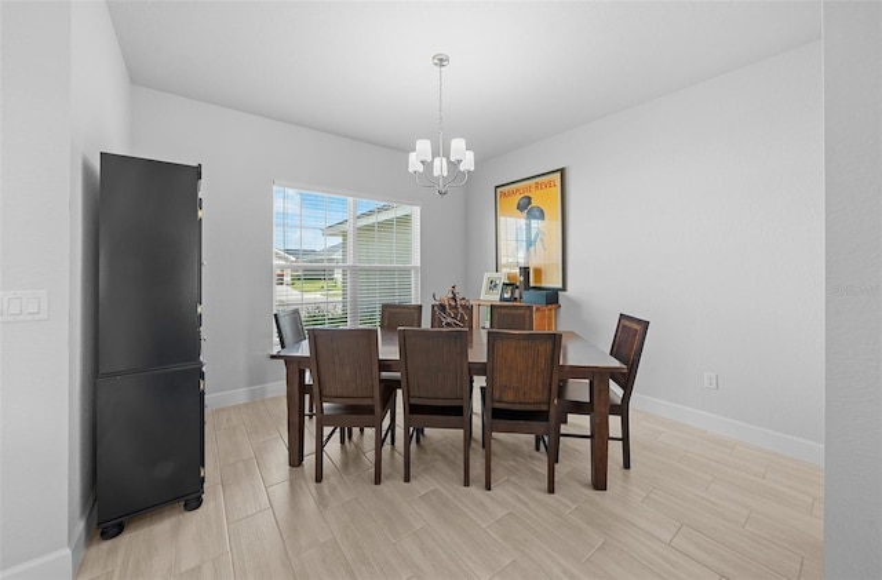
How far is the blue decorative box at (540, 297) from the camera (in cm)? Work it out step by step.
Edges: (521, 295), (558, 297)
True size: about 39.7 cm
Size in pixels = sqrt((558 - 521)^2 + (297 - 295)^2) = 37 px
Focal length: about 370 px
Depth = focal length * true size / size in pixels = 370 * 39.7 / 37 = 397.0 cm
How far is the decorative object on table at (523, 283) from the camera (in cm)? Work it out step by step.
Edges: (522, 266), (522, 300)
True size: about 39.3 cm
Size in pixels = 300 - 266 = 34 px
Depth = focal length * true size / size in pixels = 370 * 39.3 / 34 = 427.7 cm
